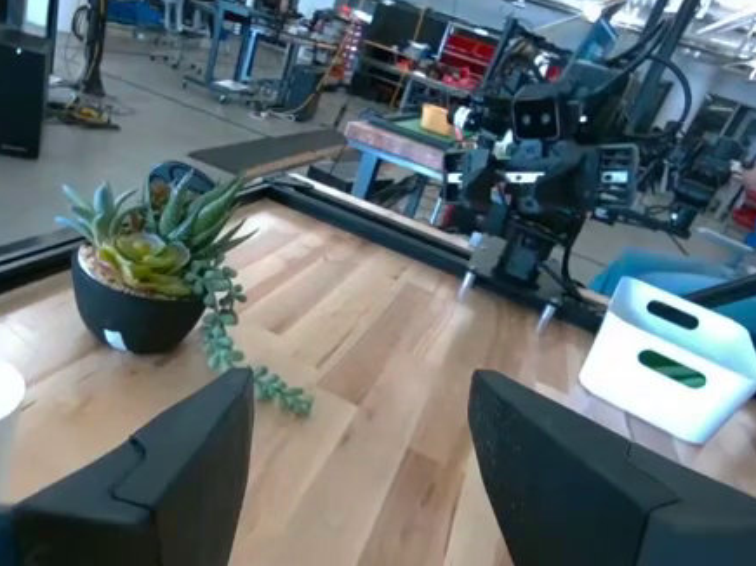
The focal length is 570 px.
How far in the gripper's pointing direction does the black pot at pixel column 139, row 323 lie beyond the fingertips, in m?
0.258 m.
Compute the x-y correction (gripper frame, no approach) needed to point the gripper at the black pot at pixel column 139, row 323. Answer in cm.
Left 13.4 cm, down 9.1 cm.
